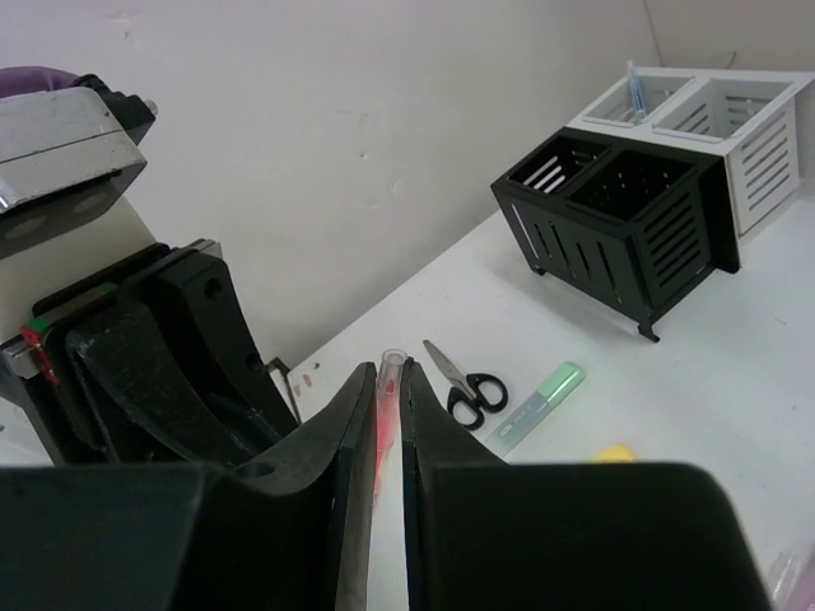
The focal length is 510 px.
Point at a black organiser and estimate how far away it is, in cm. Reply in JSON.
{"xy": [655, 251], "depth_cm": 41.5}
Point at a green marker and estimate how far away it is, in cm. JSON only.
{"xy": [567, 376], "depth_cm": 46.1}
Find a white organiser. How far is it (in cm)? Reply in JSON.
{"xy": [751, 121], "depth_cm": 39.5}
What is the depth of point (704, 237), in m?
0.44
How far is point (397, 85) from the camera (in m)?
0.65
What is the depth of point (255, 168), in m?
0.63
